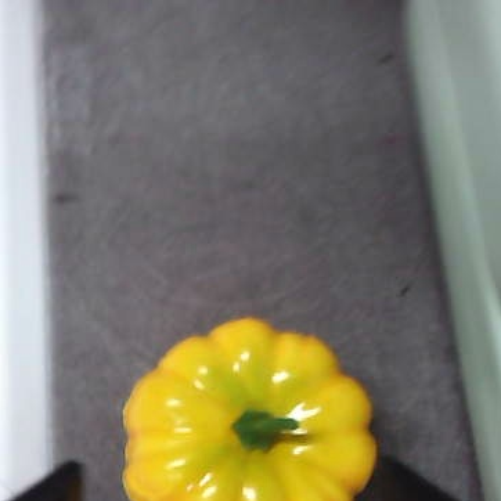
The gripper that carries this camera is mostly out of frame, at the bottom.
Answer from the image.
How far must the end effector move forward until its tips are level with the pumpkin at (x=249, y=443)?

5.4cm.

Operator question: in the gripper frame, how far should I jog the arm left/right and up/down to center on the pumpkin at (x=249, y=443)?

0.5cm right, 2.5cm down.

